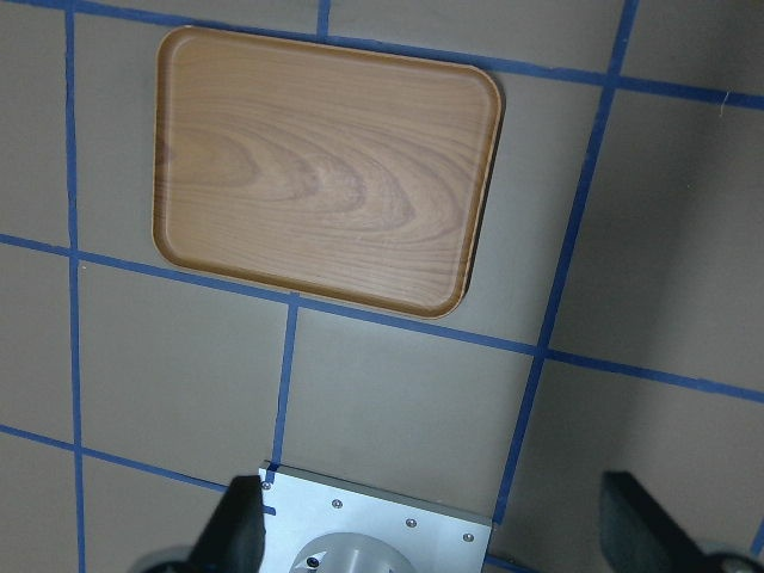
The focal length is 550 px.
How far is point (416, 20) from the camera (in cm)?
45.1
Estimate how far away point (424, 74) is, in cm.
46.0
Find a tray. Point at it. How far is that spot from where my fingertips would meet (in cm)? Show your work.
Where the fingertips would meet: at (428, 486), depth ≈ 16.0 cm
Tray: at (322, 170), depth ≈ 49.8 cm
Forward = object depth - fingertip depth = 49.8 - 16.0 = 33.8 cm
Right of the fingertips ≈ -7.0 cm
Down from the fingertips ≈ -16.3 cm
Straight-line distance = √(forward² + right² + down²) = √(33.8² + (-7.0)² + (-16.3)²) = 38.2 cm
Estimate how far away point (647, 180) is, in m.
0.45
